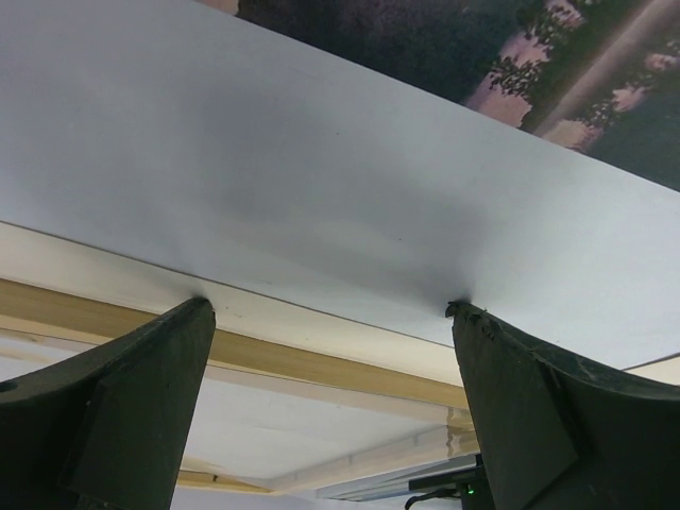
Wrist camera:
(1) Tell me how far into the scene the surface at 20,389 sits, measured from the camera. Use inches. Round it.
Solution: ~3 inches.
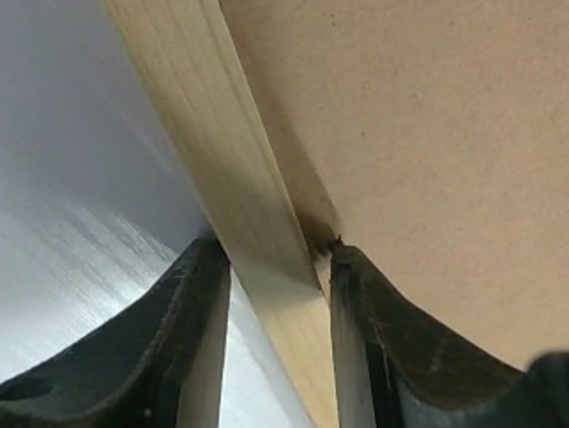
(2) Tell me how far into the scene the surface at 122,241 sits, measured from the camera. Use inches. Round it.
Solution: ~5 inches.
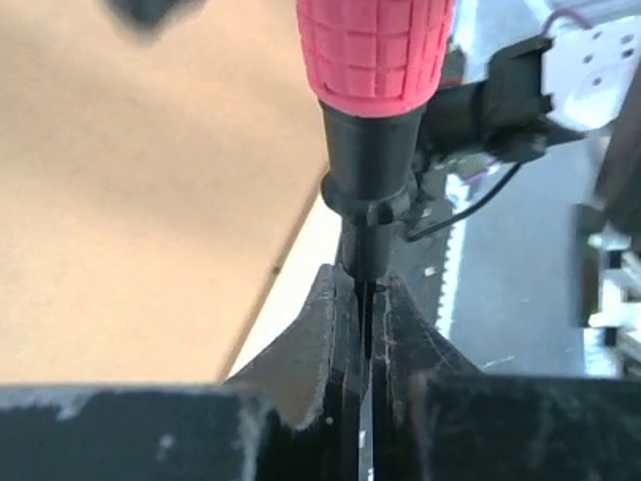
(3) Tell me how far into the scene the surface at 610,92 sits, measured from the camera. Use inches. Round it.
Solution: ~16 inches.
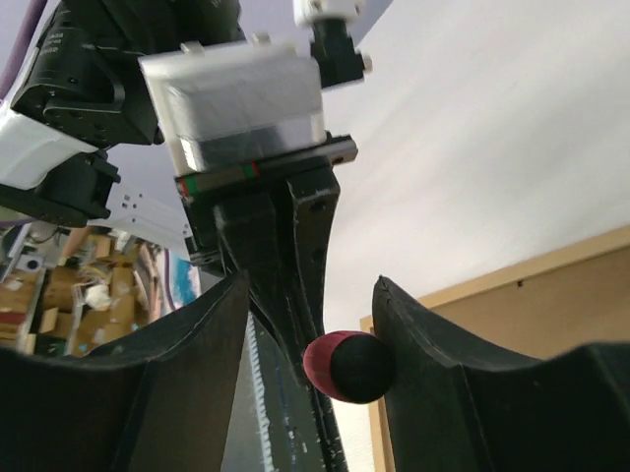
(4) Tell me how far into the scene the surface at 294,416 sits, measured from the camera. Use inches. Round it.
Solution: ~22 inches.
